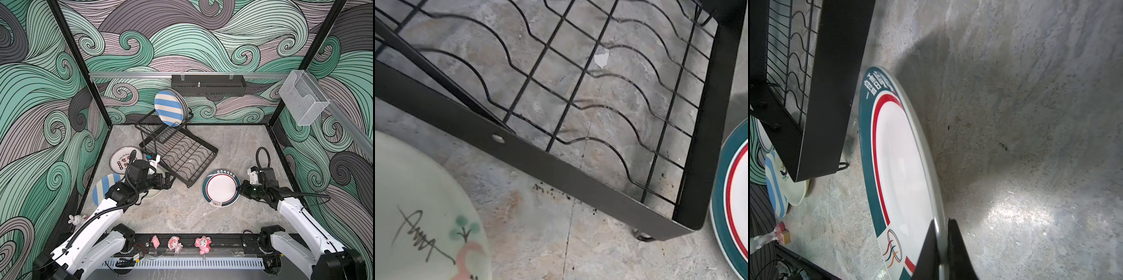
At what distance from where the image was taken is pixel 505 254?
26.0cm

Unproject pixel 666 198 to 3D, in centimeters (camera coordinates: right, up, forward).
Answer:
(9.2, -4.9, 27.7)

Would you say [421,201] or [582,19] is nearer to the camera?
[421,201]

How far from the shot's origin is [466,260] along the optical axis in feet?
0.781

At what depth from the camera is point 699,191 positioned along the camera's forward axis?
0.252 metres

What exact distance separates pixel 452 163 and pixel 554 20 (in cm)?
15.6

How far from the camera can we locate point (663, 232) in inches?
9.63

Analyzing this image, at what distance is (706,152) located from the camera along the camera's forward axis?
0.891ft

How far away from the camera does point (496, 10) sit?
12.64 inches

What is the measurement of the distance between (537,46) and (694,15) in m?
0.210

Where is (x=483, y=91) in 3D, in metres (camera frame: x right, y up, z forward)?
(-0.058, 0.036, 0.296)

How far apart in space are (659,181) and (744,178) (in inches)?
3.76

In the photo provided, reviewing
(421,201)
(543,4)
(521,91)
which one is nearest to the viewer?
(421,201)

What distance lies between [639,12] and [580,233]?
0.235 metres

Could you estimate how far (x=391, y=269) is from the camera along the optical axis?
0.241m

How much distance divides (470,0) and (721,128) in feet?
0.787

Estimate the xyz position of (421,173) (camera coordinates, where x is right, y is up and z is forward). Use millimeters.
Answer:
(-86, -21, 249)

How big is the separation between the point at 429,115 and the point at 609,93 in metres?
0.154

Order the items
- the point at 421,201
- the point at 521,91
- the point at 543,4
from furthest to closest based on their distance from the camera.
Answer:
the point at 543,4
the point at 521,91
the point at 421,201

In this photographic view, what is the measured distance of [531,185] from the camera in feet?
0.926

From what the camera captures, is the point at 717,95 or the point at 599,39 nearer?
the point at 717,95

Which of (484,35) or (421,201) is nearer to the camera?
(421,201)

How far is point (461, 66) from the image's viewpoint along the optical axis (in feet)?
0.976
